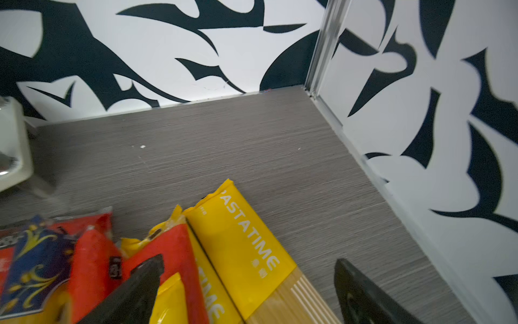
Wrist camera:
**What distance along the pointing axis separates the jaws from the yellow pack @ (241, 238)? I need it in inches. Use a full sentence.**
To be level with the yellow pack @ (241, 238), the gripper must still advance 4.2in.

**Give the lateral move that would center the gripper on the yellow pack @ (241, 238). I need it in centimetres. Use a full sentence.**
The lateral move that lines the hand up with the yellow pack @ (241, 238) is 1.3cm to the left.

